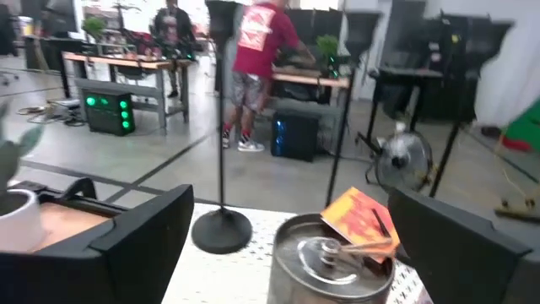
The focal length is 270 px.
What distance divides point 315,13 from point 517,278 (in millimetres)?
4375

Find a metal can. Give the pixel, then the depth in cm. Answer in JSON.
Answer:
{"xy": [333, 266], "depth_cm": 16.3}

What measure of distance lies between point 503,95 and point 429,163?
2.857m

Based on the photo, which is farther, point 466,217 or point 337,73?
point 337,73

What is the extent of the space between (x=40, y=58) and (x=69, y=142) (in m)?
1.479

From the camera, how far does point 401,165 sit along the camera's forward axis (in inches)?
84.60

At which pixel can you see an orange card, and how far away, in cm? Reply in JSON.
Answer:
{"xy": [363, 214], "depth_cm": 19.2}

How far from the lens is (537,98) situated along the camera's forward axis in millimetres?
3552

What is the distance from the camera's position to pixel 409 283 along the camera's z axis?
41.0 centimetres

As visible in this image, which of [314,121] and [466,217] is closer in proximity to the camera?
[466,217]

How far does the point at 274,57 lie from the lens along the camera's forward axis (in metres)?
2.617

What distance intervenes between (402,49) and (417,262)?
3517 millimetres

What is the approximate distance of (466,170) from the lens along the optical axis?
116.01 inches

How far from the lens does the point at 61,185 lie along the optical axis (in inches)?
83.04

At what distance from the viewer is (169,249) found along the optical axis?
0.282ft

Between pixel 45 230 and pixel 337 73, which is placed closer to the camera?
pixel 45 230

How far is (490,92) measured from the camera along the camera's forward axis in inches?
153.47

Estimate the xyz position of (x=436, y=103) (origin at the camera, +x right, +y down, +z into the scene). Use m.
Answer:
(2.085, -0.582, 3.377)

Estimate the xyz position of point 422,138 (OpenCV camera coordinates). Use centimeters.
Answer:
(119.3, -8.9, 211.6)
